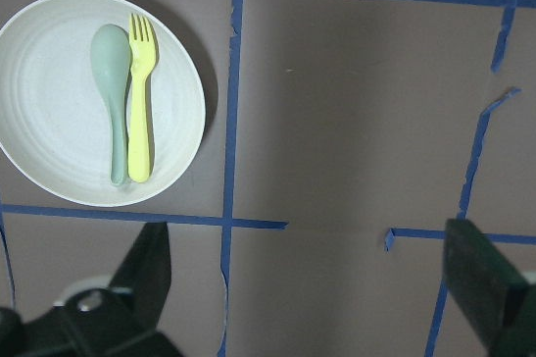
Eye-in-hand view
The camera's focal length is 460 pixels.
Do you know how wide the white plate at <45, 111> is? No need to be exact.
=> 198 mm
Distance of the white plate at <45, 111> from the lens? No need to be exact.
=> 433 mm
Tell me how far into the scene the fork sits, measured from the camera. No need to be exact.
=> 401 mm
